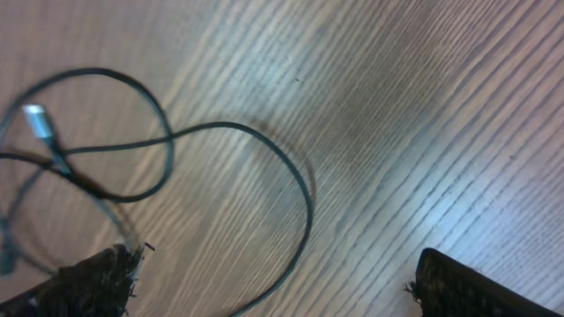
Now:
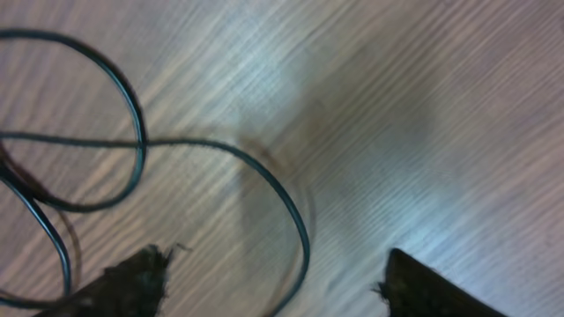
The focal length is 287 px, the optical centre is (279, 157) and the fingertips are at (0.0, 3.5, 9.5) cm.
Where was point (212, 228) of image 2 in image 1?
[234, 197]
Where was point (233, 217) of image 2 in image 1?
[248, 185]
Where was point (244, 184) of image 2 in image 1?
[252, 154]
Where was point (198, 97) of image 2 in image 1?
[205, 93]
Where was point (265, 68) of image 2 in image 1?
[253, 62]
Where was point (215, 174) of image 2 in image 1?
[228, 151]
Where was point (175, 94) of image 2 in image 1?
[188, 95]
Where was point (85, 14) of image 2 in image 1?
[114, 49]
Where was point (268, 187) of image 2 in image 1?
[272, 152]
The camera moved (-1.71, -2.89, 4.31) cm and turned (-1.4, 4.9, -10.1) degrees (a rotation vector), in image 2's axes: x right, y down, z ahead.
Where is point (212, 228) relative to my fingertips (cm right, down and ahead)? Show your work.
Match in image 1: (234, 197)
Lens distortion: small
With the camera's turn undone = (234, 197) rotated by (1.4, -4.9, 10.1) degrees = (203, 180)
Parallax in y = 180 - 228 = -48 px
Pixels from centre = 180 - 157 = 23 px
Depth = (focal length × move down - pixels from centre × move ahead) / parallax = (287 × (-2.89) - 23 × 4.31) / (-48) = (-829.43 - 99.13) / (-48) = -928.56 / (-48) = 19.3 cm
Right of the camera = (x - centre x) × depth / focal length = (212 - 279) × 19.3 / 287 = -4.5 cm
Down from the camera = (y - centre y) × depth / focal length = (228 - 157) × 19.3 / 287 = 4.8 cm
Offset = (right, down, depth) - fingertips = (-4.5, 4.8, 19.3) - (0.0, 3.5, 9.5) = (-4.5, 1.3, 9.8) cm
Is that point where the fingertips would close? no
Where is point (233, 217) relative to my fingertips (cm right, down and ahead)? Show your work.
Match in image 1: (248, 185)
Lens distortion: small
With the camera's turn undone = (248, 185) rotated by (1.4, -4.9, 10.1) degrees = (219, 170)
Parallax in y = 170 - 217 = -47 px
Pixels from centre = 170 - 157 = 13 px
Depth = (focal length × move down - pixels from centre × move ahead) / parallax = (287 × (-2.89) - 13 × 4.31) / (-47) = (-829.43 - 56.03) / (-47) = -885.46 / (-47) = 18.8 cm
Right of the camera = (x - centre x) × depth / focal length = (233 - 279) × 18.8 / 287 = -3.0 cm
Down from the camera = (y - centre y) × depth / focal length = (217 - 157) × 18.8 / 287 = 3.9 cm
Offset = (right, down, depth) - fingertips = (-3.0, 3.9, 18.8) - (0.0, 3.5, 9.5) = (-3.0, 0.4, 9.3) cm
Is that point where the fingertips would close? no
